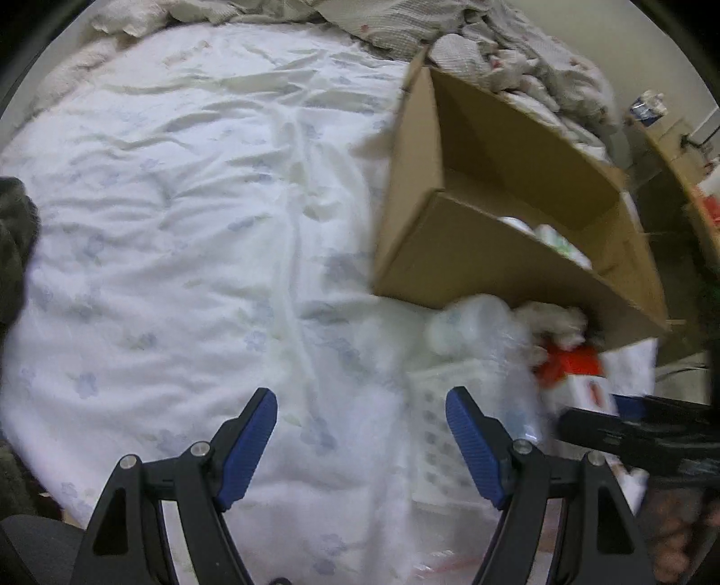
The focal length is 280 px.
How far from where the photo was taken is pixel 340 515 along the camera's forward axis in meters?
0.127

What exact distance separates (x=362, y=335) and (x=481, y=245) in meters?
0.087

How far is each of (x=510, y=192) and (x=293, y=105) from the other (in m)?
0.265

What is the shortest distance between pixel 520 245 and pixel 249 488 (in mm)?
186

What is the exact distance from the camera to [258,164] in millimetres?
199

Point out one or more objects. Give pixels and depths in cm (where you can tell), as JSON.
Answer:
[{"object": "carton", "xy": [576, 365]}, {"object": "clear bottle", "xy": [468, 320]}, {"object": "white perforated tray", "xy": [441, 432], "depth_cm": 16.0}, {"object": "box", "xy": [472, 261], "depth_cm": 12.9}]

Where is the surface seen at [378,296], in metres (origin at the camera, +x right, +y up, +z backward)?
(0.011, 0.012, -0.179)

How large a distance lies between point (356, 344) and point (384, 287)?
0.038m

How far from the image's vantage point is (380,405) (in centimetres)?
15.7

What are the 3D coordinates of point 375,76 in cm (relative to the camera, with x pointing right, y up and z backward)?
(2.1, 34.2, -29.0)

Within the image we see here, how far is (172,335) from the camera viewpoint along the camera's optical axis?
14.1cm

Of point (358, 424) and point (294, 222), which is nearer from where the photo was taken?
point (358, 424)

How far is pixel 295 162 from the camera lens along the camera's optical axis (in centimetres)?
20.4

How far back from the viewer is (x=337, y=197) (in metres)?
0.198

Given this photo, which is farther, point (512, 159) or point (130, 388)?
point (512, 159)

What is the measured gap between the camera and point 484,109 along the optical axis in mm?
182

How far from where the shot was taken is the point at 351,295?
17.4 cm

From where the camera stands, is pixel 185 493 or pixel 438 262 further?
pixel 438 262
